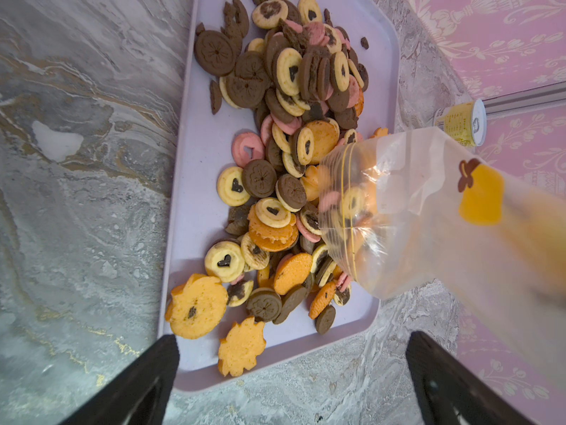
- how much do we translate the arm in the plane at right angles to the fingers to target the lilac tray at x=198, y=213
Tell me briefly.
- Move the gripper 73 mm left and 3 mm up.
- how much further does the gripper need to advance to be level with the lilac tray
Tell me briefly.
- 99 mm from the fingertips.
